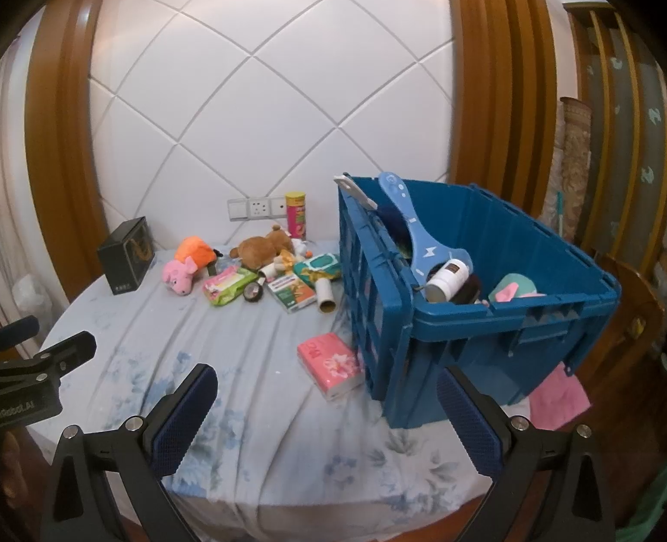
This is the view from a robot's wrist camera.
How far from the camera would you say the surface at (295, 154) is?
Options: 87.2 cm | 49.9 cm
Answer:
87.2 cm
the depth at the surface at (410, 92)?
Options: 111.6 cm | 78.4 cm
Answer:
78.4 cm
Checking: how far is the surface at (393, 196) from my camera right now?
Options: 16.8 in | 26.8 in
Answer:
16.8 in
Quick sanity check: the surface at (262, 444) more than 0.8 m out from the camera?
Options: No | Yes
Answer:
No
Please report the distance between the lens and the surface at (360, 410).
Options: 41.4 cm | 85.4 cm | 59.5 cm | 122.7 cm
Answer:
41.4 cm
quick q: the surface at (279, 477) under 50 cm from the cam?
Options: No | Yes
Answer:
Yes
